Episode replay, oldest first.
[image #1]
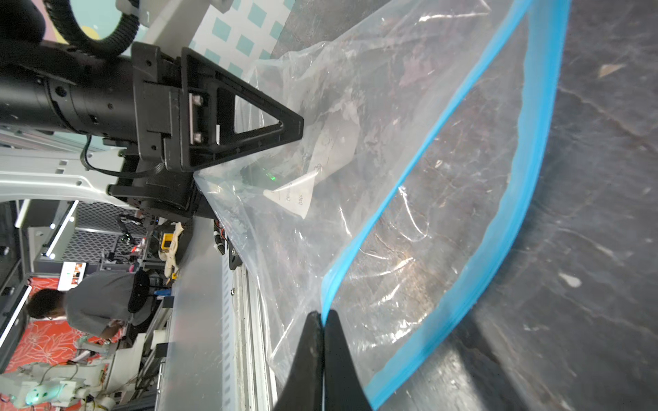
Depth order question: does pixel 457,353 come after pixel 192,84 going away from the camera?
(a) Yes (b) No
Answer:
(b)
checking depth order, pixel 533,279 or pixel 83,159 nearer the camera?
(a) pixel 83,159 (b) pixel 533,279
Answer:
(b)
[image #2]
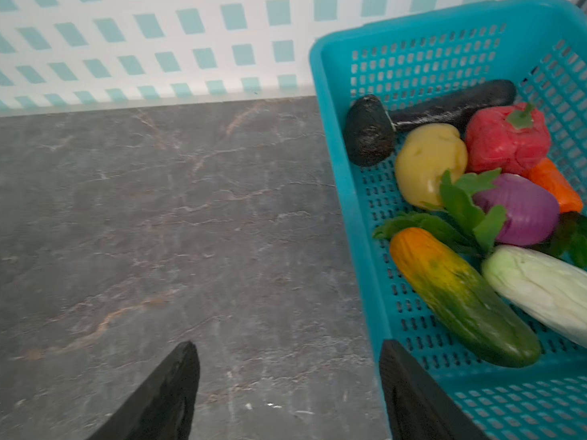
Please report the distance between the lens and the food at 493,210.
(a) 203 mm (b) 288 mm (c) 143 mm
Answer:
(a)
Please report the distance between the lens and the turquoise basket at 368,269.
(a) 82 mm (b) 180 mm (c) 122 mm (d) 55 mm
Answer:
(b)
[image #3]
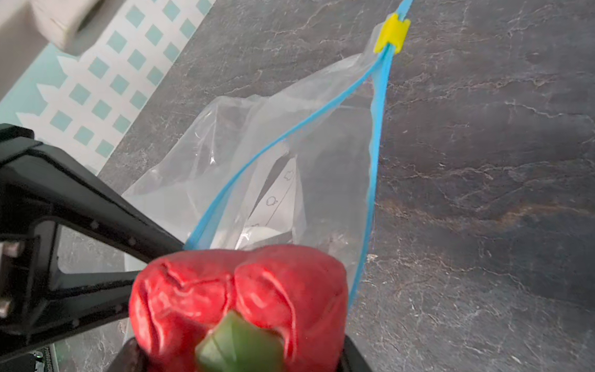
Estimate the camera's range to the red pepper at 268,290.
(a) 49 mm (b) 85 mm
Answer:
(b)
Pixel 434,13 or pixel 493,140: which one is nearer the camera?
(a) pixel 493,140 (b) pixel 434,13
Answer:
(a)
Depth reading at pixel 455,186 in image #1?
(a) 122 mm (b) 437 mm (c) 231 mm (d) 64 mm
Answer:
(a)
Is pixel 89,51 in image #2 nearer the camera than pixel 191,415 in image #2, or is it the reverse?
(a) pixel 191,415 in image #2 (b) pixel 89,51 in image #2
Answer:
(a)
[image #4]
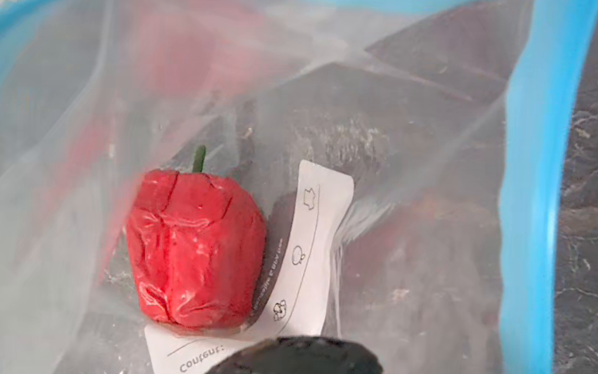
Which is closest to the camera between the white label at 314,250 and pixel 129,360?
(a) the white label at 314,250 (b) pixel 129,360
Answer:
(a)
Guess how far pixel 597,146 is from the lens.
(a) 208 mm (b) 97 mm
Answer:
(a)
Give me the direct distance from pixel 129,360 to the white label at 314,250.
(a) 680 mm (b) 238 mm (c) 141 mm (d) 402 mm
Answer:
(c)
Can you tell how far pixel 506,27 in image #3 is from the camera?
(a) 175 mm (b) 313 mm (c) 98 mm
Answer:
(b)
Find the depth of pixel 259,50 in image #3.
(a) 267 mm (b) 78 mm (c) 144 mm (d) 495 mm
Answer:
(d)
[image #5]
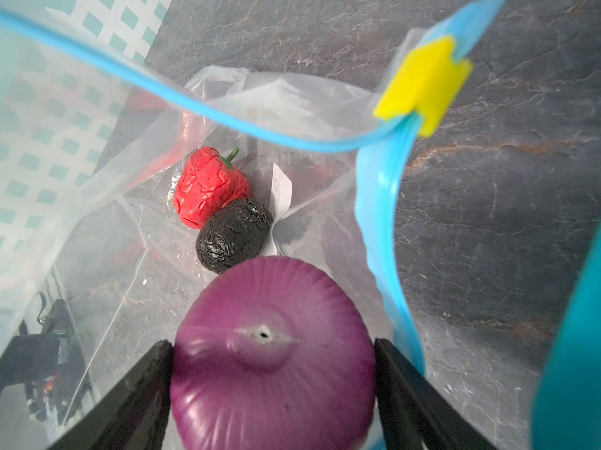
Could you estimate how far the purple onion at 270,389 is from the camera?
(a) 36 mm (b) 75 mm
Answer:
(b)
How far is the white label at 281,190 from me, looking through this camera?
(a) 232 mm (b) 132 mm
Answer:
(a)
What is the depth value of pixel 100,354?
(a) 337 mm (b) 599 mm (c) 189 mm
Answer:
(a)
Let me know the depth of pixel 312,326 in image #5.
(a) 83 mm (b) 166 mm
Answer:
(a)
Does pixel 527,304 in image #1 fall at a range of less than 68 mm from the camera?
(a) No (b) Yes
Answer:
(a)
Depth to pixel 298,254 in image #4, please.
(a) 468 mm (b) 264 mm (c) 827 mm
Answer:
(b)
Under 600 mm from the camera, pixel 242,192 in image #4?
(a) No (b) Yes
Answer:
(b)
